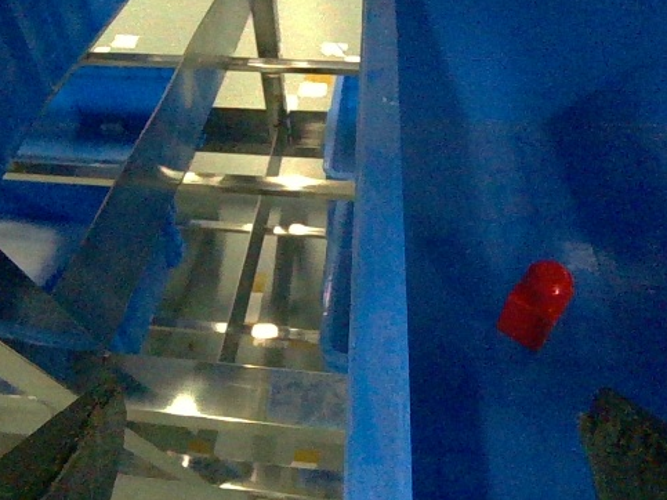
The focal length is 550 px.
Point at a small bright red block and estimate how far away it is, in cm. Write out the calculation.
Pixel: (535, 304)
Opposite edges: (514, 288), (559, 315)
Apparent span = √((559 - 514)² + (315 - 288)²) = 52 px
Physical span ≈ 3.0 cm
Distance = focal length × physical span / apparent span = 550 × 3.0 / 52 = 31.7 cm
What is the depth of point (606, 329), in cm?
37.0
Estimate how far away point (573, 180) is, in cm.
45.9
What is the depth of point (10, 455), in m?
0.07
